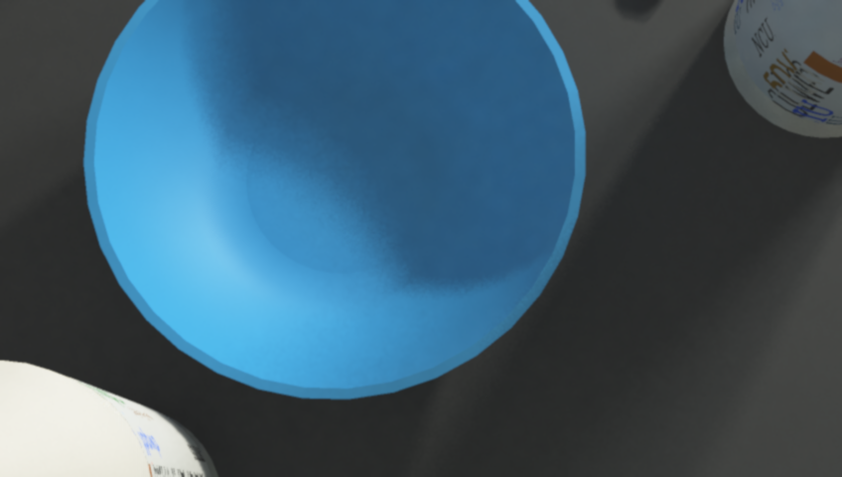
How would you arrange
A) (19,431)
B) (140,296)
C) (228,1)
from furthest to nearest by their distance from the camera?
(228,1) → (140,296) → (19,431)

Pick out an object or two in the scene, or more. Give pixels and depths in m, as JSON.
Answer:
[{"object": "bowl", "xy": [335, 182], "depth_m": 0.422}]

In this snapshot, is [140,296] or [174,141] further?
[174,141]

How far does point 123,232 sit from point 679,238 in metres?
0.17

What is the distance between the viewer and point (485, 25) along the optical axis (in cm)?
41.0

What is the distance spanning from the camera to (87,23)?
0.44 meters

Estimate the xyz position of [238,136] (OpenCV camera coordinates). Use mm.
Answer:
(-59, -33, 425)

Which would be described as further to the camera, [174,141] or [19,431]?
[174,141]

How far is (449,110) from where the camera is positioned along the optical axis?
426mm

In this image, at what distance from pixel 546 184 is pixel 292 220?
0.270ft

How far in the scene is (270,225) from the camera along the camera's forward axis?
1.376 feet

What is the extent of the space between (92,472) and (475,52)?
0.650 ft

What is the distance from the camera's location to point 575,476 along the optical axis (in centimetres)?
40.8

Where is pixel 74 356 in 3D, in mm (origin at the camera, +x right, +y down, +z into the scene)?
(-109, 37, 415)

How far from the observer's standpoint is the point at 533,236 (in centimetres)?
39.5

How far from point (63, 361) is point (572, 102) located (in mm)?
177

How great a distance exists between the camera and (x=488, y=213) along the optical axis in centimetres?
41.4

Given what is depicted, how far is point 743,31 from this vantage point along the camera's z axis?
1.348 feet
